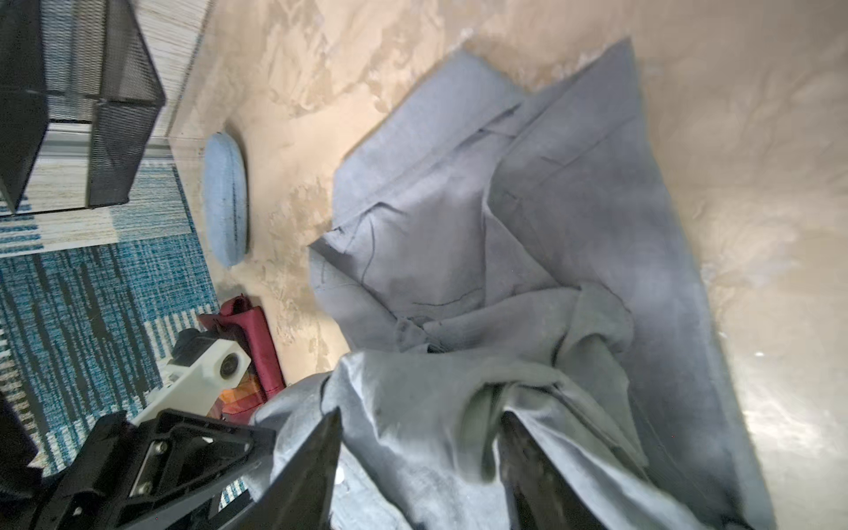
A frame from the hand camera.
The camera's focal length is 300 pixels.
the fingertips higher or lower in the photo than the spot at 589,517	higher
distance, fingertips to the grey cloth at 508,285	8.8 cm
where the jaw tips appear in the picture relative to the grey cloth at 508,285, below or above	below
